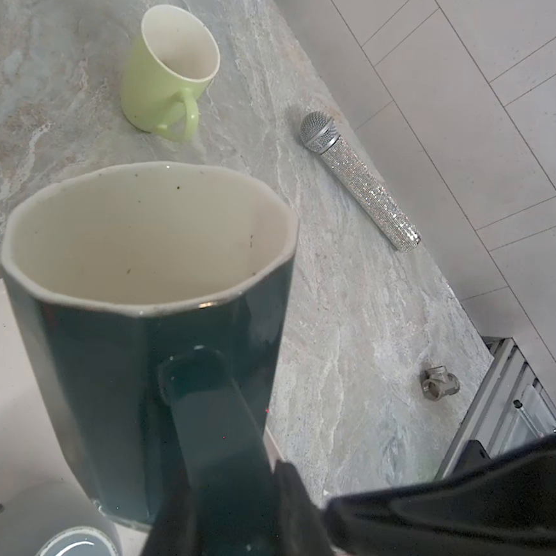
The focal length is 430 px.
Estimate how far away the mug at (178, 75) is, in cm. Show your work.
Actual size ~ 8.2 cm
Edge pixels: (128, 57), (207, 86)
Apparent size = sqrt((207 - 128)**2 + (86 - 57)**2) = 84 px
Depth = focal length * actual size / apparent size = 430 * 8.2 / 84 = 42.0 cm
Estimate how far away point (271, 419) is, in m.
0.438
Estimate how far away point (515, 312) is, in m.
0.693
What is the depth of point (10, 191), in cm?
38.5
